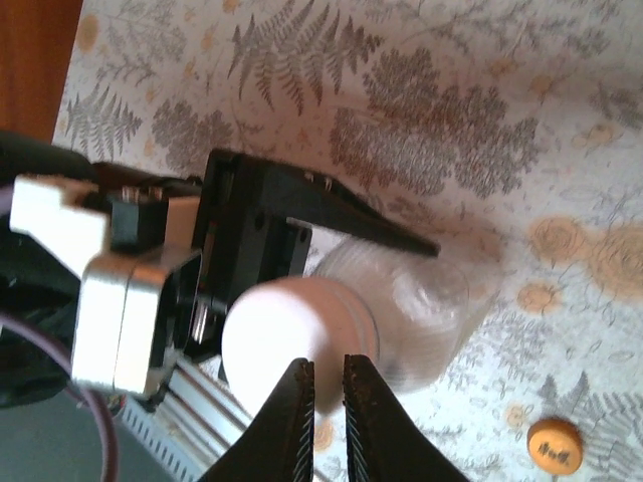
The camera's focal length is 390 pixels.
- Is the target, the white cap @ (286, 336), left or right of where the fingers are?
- The answer is left.
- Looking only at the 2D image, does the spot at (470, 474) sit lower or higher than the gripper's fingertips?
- In the 2D image, the spot at (470, 474) appears lower than the gripper's fingertips.
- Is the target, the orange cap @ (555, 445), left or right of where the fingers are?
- The answer is right.
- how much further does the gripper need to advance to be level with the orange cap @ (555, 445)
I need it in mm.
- 86 mm along the approach axis.
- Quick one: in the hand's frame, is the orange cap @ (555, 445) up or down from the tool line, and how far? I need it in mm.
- It's 146 mm down in the gripper's frame.
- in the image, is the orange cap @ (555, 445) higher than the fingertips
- No.
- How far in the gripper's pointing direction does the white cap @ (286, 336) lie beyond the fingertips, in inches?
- 0.3 in more.
